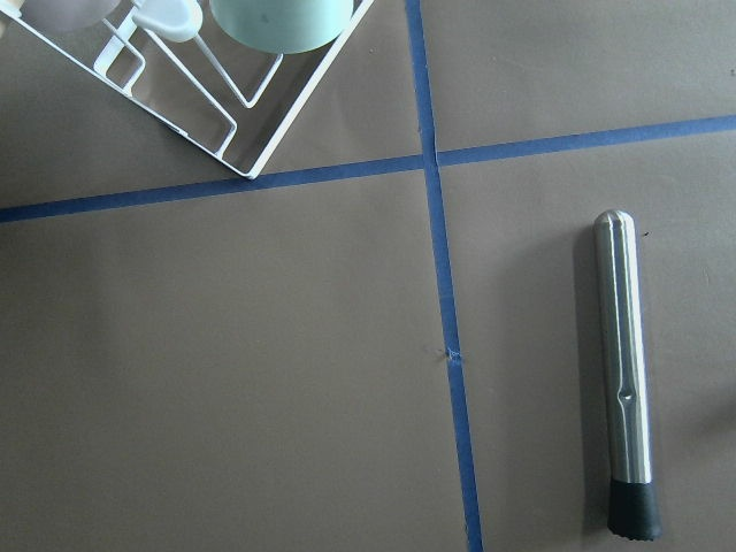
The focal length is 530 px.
Relative to the camera, point (x=100, y=280) sits at a depth of 14.6 in.
Point (x=311, y=368) has a depth from the camera of 14.4 in.
From where the picture was taken, point (x=677, y=18) is about 13.9 in away.
From the viewpoint of this photo, point (x=183, y=175) is 14.4 in away.
The z-distance from the camera to point (x=528, y=159) is 14.1 in.
